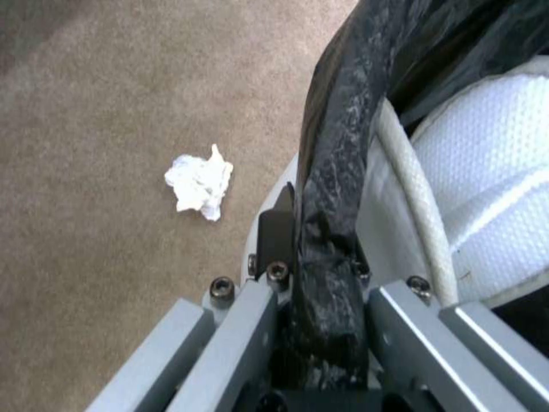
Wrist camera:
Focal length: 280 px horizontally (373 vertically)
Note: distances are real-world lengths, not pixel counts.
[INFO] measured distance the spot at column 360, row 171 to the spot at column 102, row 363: 15.3 inches
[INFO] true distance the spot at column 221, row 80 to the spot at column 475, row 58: 17.3 inches
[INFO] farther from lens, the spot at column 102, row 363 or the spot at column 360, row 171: The spot at column 102, row 363
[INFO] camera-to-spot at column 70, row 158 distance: 16.3 inches
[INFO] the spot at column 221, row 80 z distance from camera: 20.7 inches
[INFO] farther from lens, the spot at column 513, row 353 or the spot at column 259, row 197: The spot at column 259, row 197
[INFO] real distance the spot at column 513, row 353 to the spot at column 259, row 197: 16.4 inches
